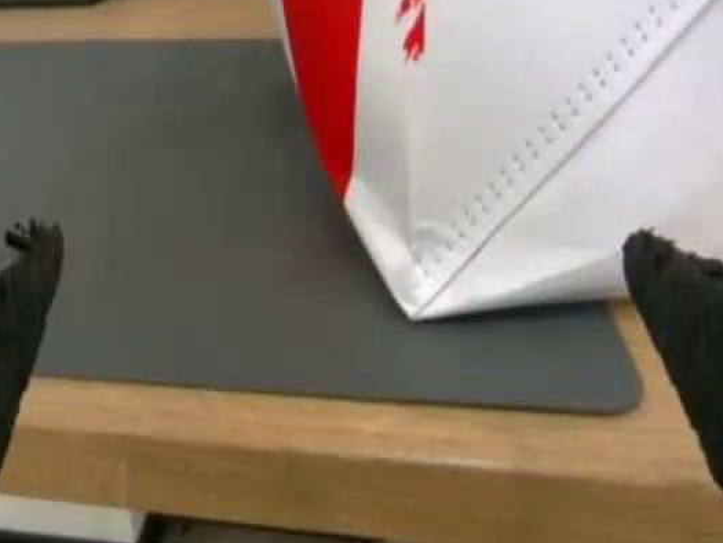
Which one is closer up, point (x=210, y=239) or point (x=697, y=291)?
The nearer one is point (x=697, y=291).

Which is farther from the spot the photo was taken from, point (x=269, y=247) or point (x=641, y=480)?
Point (x=269, y=247) is farther.

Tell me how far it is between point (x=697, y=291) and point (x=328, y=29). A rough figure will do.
approx 15 cm

